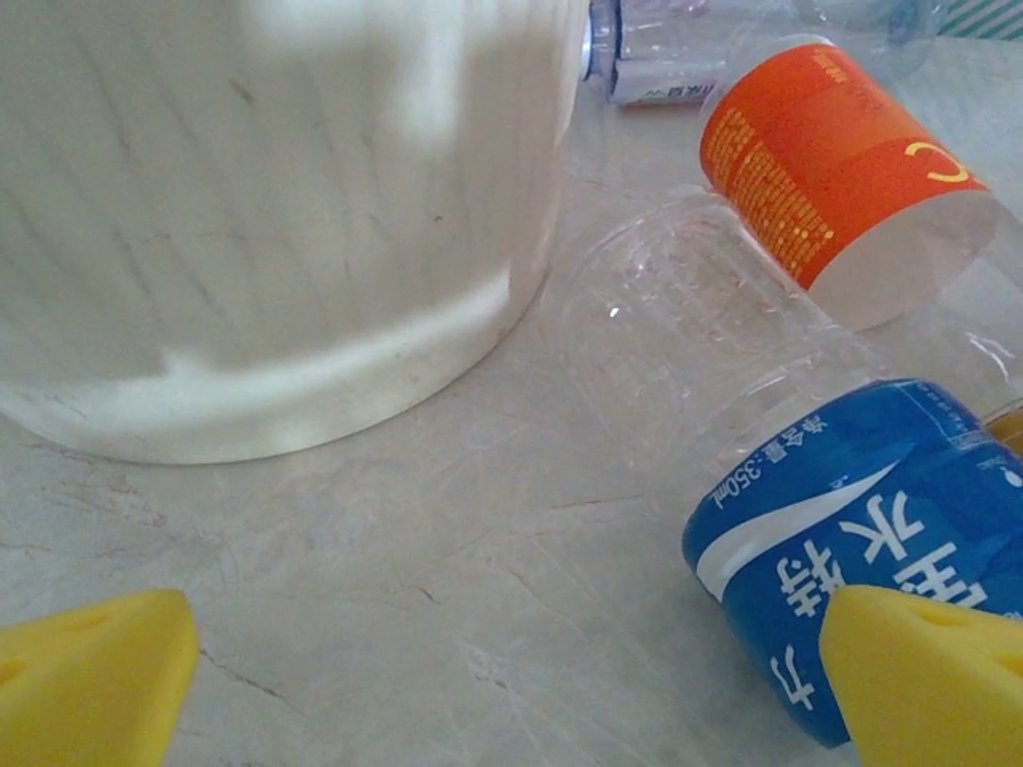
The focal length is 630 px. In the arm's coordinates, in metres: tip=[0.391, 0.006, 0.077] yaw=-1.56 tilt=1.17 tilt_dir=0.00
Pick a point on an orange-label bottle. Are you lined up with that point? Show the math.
Orange-label bottle: pixel (839, 168)
Going straight down, the gripper lands at: (501, 722)
Offset right in the picture ≈ 0.095 m
Offset up in the picture ≈ 0.128 m
Picture right, in the arm's axes = (cos(yaw), sin(yaw)) = (cos(-1.56), sin(-1.56)) = (0.011, -1.000)
Picture up, in the arm's axes = (-sin(yaw), cos(yaw)) = (1.000, 0.011)
Move = offset right · picture right + offset up · picture up = 0.095 · (0.011, -1.000) + 0.128 · (1.000, 0.011) = (0.129, -0.094) m
Goal = tip + move = (0.391, 0.006) + (0.129, -0.094) = (0.520, -0.088) m
Length of the move = √(0.129² + (-0.094)²) = 0.160 m
Lined up (within 0.02 m)? 0.160 ≥ 0.02, so no
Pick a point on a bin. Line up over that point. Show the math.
Bin: pixel (272, 208)
Going straight down, the gripper lands at: (501, 722)
Offset right in the picture ≈ -0.044 m
Offset up in the picture ≈ 0.068 m
Picture right, in the arm's axes = (cos(yaw), sin(yaw)) = (cos(-1.56), sin(-1.56)) = (0.011, -1.000)
Picture up, in the arm's axes = (-sin(yaw), cos(yaw)) = (1.000, 0.011)
Move = offset right · picture right + offset up · picture up = -0.044 · (0.011, -1.000) + 0.068 · (1.000, 0.011) = (0.068, 0.045) m
Goal = tip + move = (0.391, 0.006) + (0.068, 0.045) = (0.459, 0.051) m
Length of the move = √(0.068² + 0.045²) = 0.082 m
Lined up already (within 0.02 m)? 0.082 ≥ 0.02, so no
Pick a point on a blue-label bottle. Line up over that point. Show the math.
Blue-label bottle: pixel (863, 528)
Going straight down, the gripper lands at: (501, 722)
Offset right in the picture ≈ 0.059 m
Offset up in the picture ≈ 0.015 m
Picture right, in the arm's axes = (cos(yaw), sin(yaw)) = (cos(-1.56), sin(-1.56)) = (0.011, -1.000)
Picture up, in the arm's axes = (-sin(yaw), cos(yaw)) = (1.000, 0.011)
Move = offset right · picture right + offset up · picture up = 0.059 · (0.011, -1.000) + 0.015 · (1.000, 0.011) = (0.016, -0.059) m
Goal = tip + move = (0.391, 0.006) + (0.016, -0.059) = (0.407, -0.053) m
Length of the move = √(0.016² + (-0.059)²) = 0.061 m
Lined up already (within 0.02 m)? 0.061 ≥ 0.02, so no
